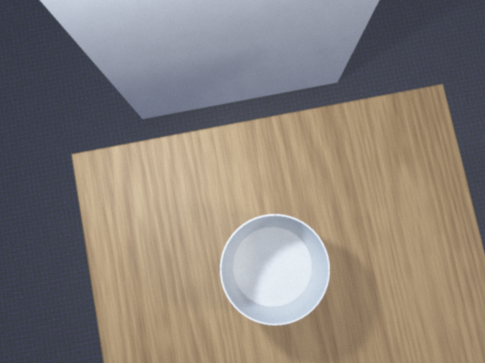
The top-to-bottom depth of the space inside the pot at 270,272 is 4 inches.
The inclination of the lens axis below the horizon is 82°.
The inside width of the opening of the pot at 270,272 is 6 inches.
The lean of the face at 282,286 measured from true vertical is 90°.
